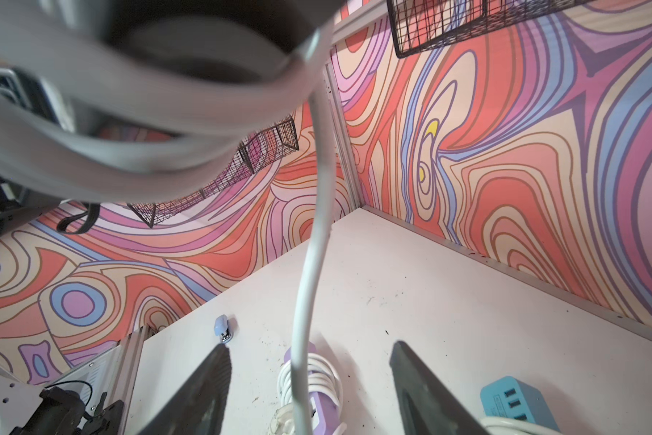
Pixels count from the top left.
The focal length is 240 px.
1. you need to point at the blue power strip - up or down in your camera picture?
Down.
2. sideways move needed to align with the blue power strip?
21.2 centimeters to the right.
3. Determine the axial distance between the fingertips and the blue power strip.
9.0 centimeters.
